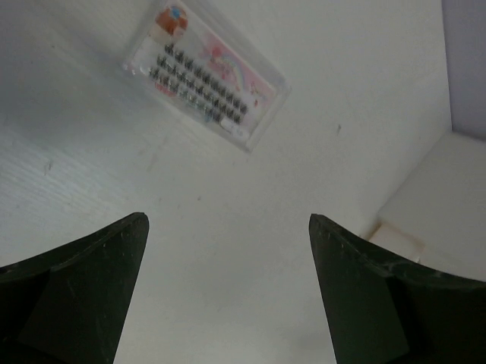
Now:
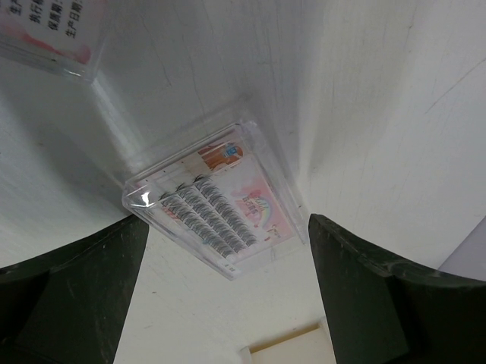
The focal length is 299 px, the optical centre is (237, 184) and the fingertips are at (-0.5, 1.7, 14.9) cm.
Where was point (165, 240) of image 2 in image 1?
[175, 122]
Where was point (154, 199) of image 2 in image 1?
[146, 77]
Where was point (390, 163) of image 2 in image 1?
out of view
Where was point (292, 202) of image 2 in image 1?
[250, 53]
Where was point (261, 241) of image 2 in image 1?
[252, 107]
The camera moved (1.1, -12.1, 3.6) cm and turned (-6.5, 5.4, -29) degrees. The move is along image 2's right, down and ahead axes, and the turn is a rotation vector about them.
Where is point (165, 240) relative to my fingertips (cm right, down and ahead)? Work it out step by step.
Same point in image 1: (175, 122)
Lens distortion: small
Without the rotation = (175, 122) rotated by (6.5, -5.4, 29) degrees = (192, 54)
Shift in y = 54 - 240 = -186 px
Pixels from centre = 54 - 184 = -130 px
Depth = (focal length * move down - pixels from centre * move ahead) / shift = (299 * (-12.1) - (-130) * 3.6) / (-186) = (-3617.9 - (-468)) / (-186) = -3149.9 / (-186) = 16.9 cm
Right of the camera = (x - centre x) * depth / focal length = (165 - 237) * 16.9 / 299 = -4.1 cm
Down from the camera = (y - centre y) * depth / focal length = (240 - 184) * 16.9 / 299 = 3.2 cm
Offset = (right, down, depth) - fingertips = (-4.1, 3.2, 16.9) - (-0.5, 1.7, 14.9) = (-3.6, 1.5, 2.0) cm
Between the fingers? no
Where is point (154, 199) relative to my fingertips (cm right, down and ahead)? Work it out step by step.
Same point in image 1: (146, 77)
Lens distortion: small
Without the rotation = (146, 77) rotated by (6.5, -5.4, 29) degrees = (188, -6)
Shift in y = -6 - 199 = -205 px
Pixels from centre = -6 - 184 = -190 px
Depth = (focal length * move down - pixels from centre * move ahead) / shift = (299 * (-12.1) - (-190) * 3.6) / (-205) = (-3617.9 - (-684)) / (-205) = -2933.9 / (-205) = 14.3 cm
Right of the camera = (x - centre x) * depth / focal length = (154 - 237) * 14.3 / 299 = -4.0 cm
Down from the camera = (y - centre y) * depth / focal length = (199 - 184) * 14.3 / 299 = 0.7 cm
Offset = (right, down, depth) - fingertips = (-4.0, 0.7, 14.3) - (-0.5, 1.7, 14.9) = (-3.5, -1.0, -0.6) cm
Between the fingers? maybe
